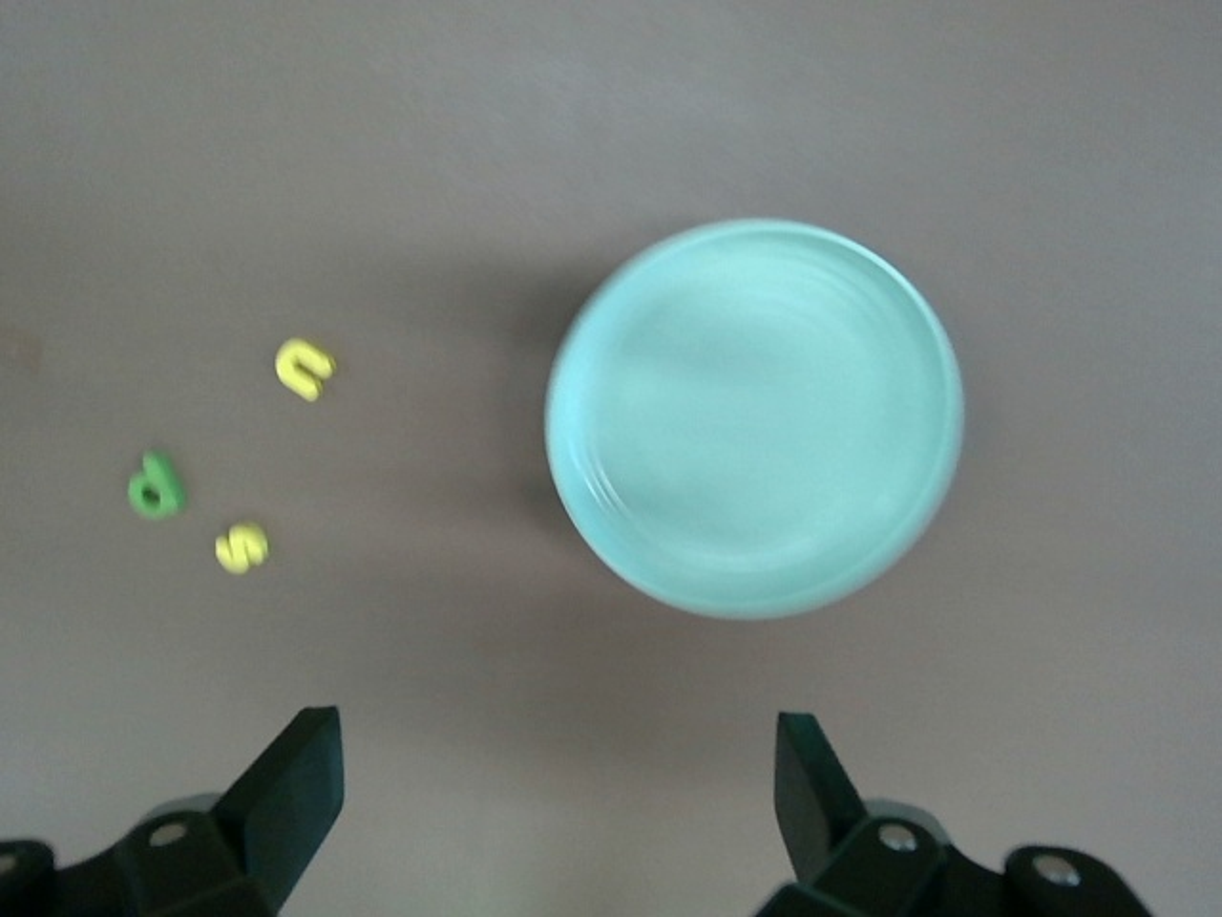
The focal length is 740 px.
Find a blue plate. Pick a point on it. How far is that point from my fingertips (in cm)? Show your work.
Where the fingertips would meet: pixel (567, 730), depth ≈ 16.4 cm
Blue plate: pixel (757, 392), depth ≈ 37.2 cm
Ahead = object depth - fingertip depth = 37.2 - 16.4 = 20.8 cm
Right of the fingertips ≈ 8.2 cm
Down from the fingertips ≈ -9.4 cm
Straight-line distance = √(ahead² + right² + down²) = √(20.8² + 8.2² + (-9.4)²) = 24.3 cm
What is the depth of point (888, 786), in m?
0.446
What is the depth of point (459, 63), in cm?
33.1
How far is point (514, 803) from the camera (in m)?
0.459
